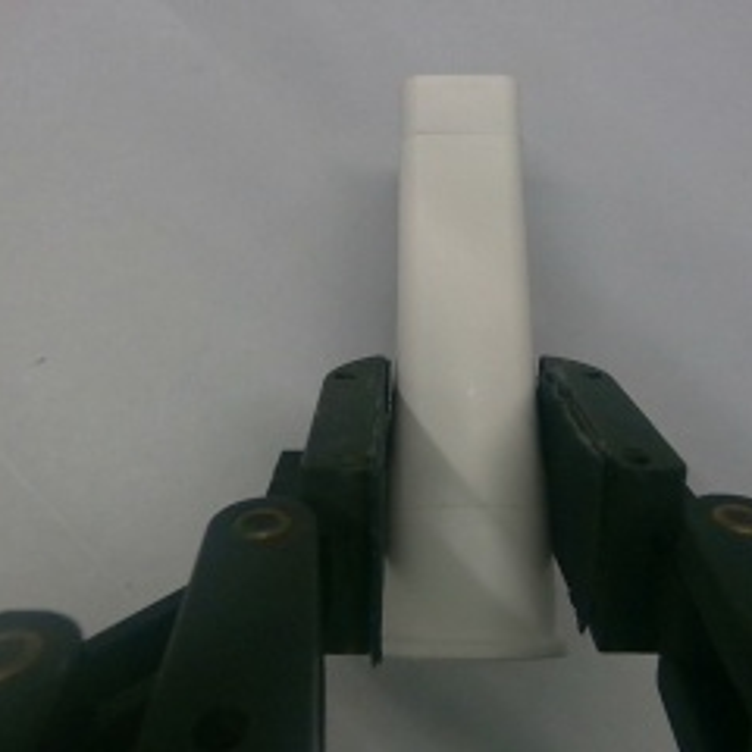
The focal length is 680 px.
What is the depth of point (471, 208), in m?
0.088
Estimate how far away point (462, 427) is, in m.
0.083
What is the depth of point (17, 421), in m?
0.117
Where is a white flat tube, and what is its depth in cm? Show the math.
Pixel: (462, 330)
Edges: (473, 76), (473, 656)
Size in pixels = 656 - 76 = 580 px
Physical size ≈ 7.5 cm
Distance from the camera = focal length · physical size / size in pixels = 680 · 7.5 / 580 = 8.8 cm
